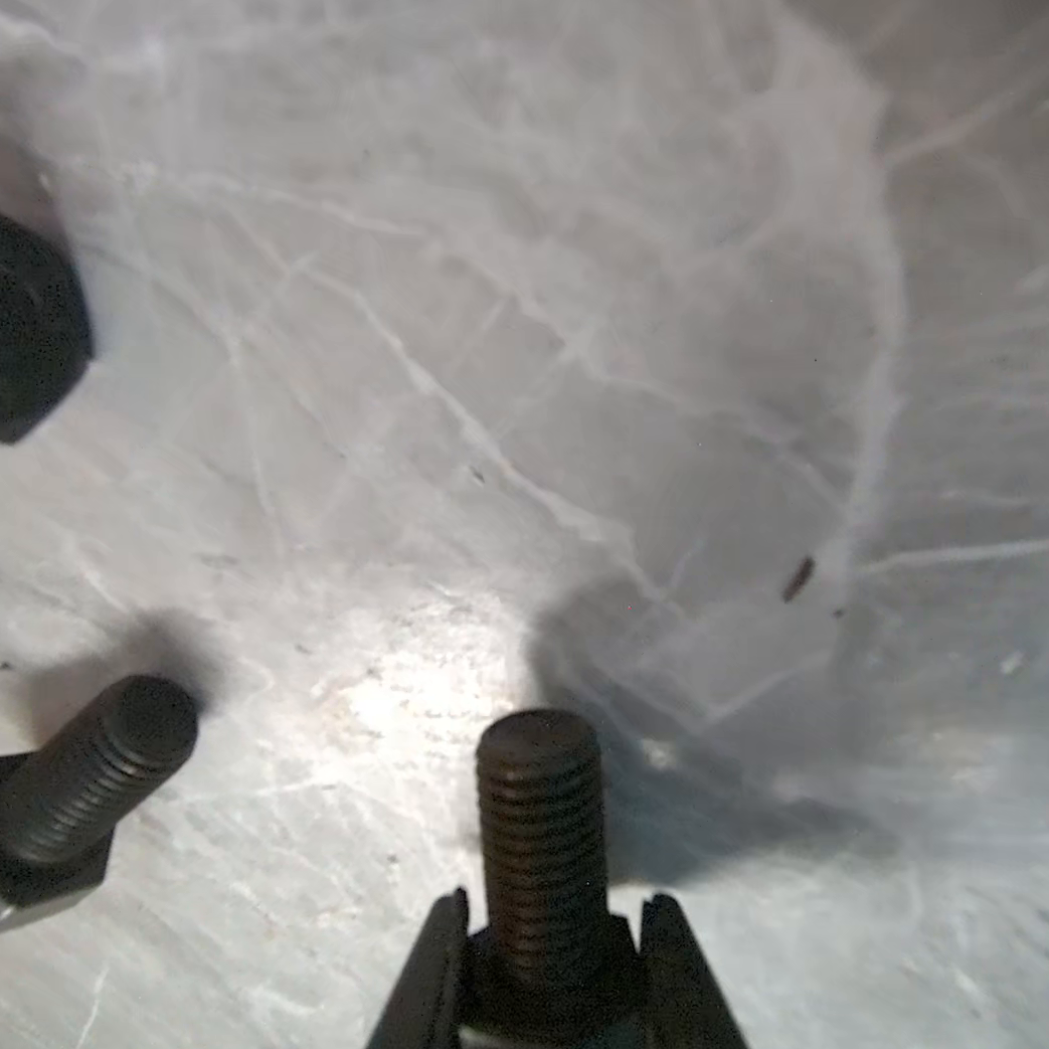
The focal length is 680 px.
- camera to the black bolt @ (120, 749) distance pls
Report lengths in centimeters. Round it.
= 9
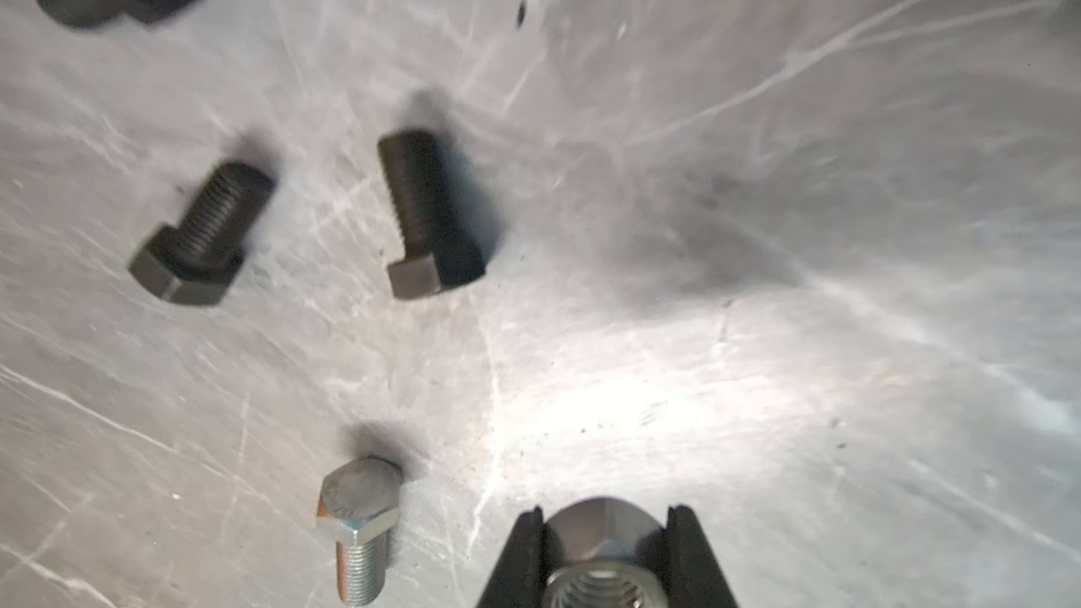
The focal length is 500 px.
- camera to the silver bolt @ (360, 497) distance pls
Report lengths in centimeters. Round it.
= 16
